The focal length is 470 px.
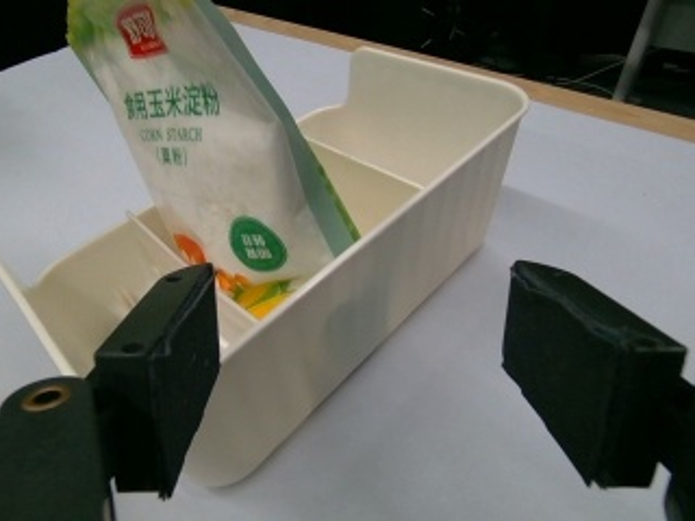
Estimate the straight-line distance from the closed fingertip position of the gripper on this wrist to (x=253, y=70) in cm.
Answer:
7.7

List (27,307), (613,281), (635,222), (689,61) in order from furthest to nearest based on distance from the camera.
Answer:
(689,61) > (635,222) > (613,281) > (27,307)

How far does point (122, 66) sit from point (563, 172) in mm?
294

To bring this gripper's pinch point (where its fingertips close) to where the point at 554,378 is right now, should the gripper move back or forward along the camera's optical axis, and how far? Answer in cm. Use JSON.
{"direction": "back", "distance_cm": 2.9}

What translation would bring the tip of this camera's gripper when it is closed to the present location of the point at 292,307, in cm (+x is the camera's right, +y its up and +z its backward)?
(-2.0, -0.6, -3.6)

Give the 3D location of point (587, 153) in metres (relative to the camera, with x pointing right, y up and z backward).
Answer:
(0.179, 0.081, -0.362)

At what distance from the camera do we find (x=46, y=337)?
0.140 metres

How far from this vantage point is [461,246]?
254 mm

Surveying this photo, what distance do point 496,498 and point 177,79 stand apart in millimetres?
206

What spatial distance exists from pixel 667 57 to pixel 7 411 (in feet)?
7.456

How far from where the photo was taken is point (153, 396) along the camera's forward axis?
2.61 inches

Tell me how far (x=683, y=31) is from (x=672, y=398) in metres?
1.759

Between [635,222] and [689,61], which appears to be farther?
[689,61]

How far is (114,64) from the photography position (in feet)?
0.633

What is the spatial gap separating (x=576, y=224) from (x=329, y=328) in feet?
0.677

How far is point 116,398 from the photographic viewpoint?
0.066 m

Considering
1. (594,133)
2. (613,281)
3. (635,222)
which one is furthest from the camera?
(594,133)

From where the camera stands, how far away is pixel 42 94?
48.6cm

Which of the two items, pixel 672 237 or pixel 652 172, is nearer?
pixel 672 237

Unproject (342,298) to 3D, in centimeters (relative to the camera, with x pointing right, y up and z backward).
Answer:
(-0.2, -1.4, -17.3)

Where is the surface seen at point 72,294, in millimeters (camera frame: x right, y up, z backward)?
(-141, -17, -232)

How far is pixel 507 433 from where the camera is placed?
8.40 inches

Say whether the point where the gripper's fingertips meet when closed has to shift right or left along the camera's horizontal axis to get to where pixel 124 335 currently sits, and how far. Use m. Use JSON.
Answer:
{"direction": "left", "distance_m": 0.037}

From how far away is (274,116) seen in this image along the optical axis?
5.64 inches

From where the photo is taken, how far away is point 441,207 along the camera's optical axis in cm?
20.3

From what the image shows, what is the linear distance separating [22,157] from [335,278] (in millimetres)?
380

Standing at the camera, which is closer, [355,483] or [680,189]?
[355,483]
